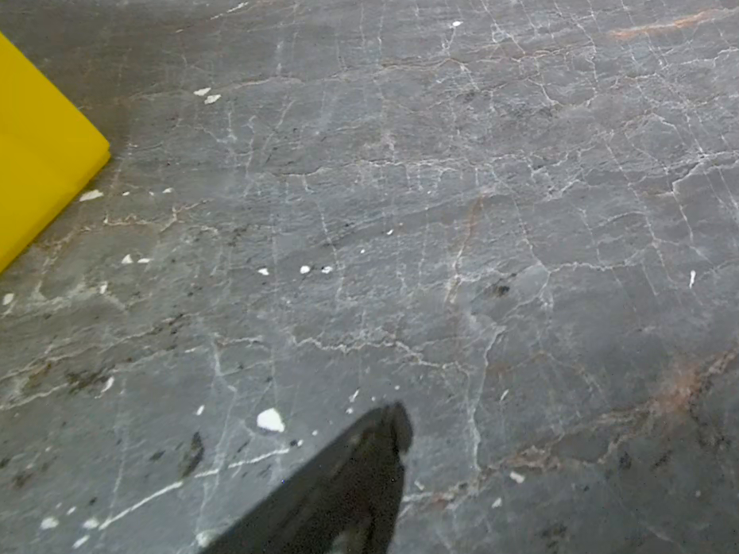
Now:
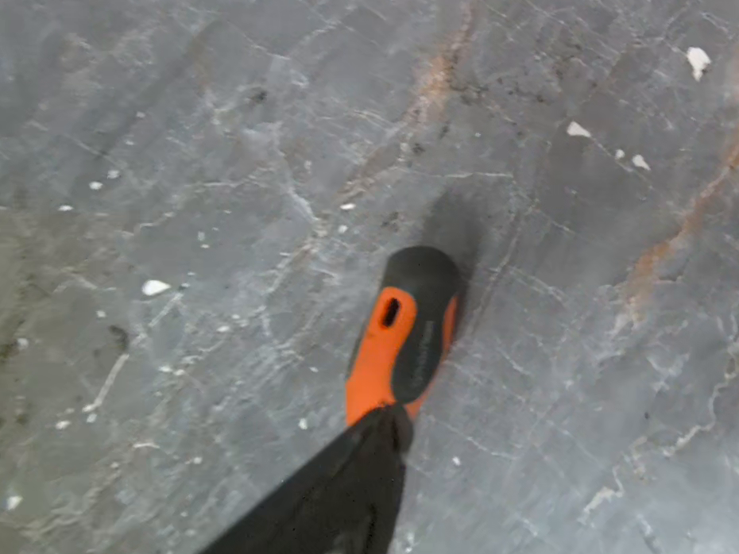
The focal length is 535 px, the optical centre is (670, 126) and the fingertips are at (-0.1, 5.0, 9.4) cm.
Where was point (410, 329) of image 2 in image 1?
out of view
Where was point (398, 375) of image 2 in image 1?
out of view
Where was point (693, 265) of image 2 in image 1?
out of view
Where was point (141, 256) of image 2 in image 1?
[285, 374]
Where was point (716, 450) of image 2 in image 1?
out of view
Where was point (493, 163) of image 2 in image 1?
[702, 547]
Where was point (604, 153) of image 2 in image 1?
out of view
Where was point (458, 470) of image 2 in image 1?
out of view
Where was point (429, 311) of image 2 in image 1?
out of view
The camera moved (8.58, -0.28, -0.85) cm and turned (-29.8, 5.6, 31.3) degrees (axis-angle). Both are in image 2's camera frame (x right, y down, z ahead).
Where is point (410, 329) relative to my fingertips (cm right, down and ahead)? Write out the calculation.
In image 1: out of view, so can't triangulate
Depth ≈ 15.5 cm
Right of the camera ≈ -7.5 cm
Down from the camera ≈ 5.5 cm
Offset = (right, down, depth) - fingertips = (-7.5, 5.5, 15.5) - (-0.1, 5.0, 9.4) = (-7.4, 0.5, 6.1) cm
Would closing now pinch that exact spot? no
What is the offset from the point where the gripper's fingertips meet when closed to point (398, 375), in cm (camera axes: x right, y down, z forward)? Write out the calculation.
In image 1: out of view, so can't triangulate
Depth ≈ 15.4 cm
Right of the camera ≈ -7.8 cm
Down from the camera ≈ 6.7 cm
Offset = (right, down, depth) - fingertips = (-7.8, 6.7, 15.4) - (-0.1, 5.0, 9.4) = (-7.7, 1.7, 6.0) cm
Would closing now pinch that exact spot? no
